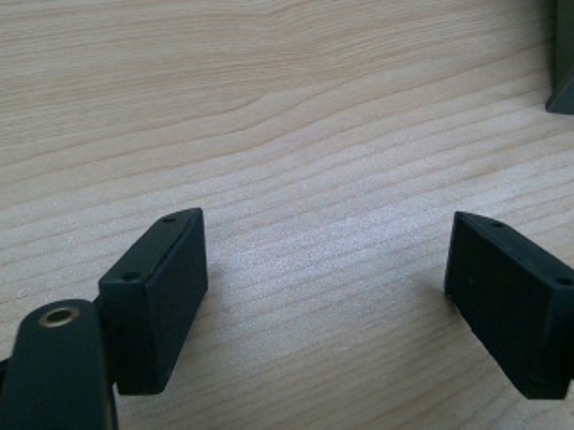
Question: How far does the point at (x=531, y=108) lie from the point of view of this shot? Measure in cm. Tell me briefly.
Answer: The point at (x=531, y=108) appears at a camera distance of 14.5 centimeters.

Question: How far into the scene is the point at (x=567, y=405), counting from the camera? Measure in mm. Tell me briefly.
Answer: Relative to the camera, the point at (x=567, y=405) sits at a depth of 84 millimeters.

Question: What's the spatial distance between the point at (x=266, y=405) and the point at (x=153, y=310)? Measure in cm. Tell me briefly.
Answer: The 3D distance between the point at (x=266, y=405) and the point at (x=153, y=310) comes to 4.8 centimeters.

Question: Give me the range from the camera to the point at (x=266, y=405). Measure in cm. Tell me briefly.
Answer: The distance between the lens and the point at (x=266, y=405) is 9.6 centimeters.

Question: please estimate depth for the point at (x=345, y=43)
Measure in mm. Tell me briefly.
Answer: From the lens, the point at (x=345, y=43) is about 160 millimeters away.

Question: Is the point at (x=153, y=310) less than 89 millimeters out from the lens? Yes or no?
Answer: Yes.

